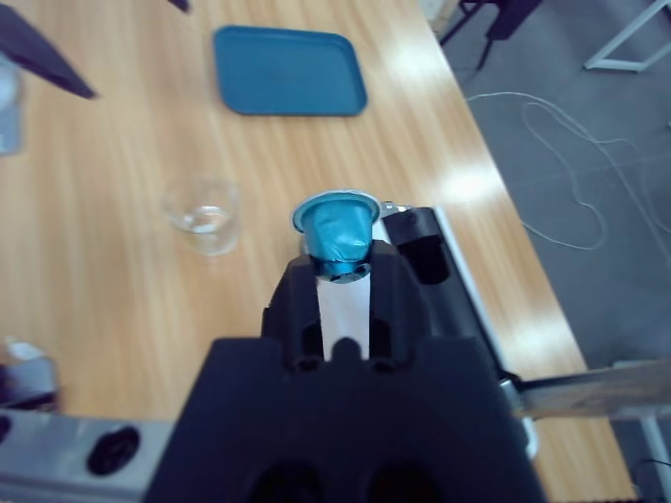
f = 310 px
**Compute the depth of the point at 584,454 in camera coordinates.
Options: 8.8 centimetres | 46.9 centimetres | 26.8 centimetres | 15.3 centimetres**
46.9 centimetres

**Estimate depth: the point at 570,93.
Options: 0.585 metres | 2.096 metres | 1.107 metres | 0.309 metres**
2.096 metres

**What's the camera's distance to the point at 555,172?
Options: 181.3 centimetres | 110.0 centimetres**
181.3 centimetres

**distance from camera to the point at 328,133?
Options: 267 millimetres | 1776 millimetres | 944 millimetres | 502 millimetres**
502 millimetres

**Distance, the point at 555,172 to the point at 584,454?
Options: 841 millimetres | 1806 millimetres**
1806 millimetres

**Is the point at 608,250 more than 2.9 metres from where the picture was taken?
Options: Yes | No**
No

